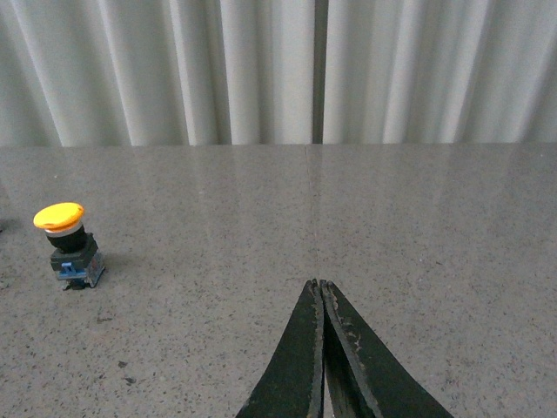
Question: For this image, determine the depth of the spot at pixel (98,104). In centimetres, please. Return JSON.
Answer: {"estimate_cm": 66.9}

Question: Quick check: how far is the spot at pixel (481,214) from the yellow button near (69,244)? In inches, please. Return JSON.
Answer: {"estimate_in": 18.1}

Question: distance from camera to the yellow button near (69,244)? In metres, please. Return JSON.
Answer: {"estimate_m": 0.307}

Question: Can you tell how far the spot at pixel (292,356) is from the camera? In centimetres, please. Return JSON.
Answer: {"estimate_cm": 6.8}

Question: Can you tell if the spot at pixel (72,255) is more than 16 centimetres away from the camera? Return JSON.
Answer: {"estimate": true}

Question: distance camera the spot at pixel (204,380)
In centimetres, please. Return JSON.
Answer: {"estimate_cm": 24.8}

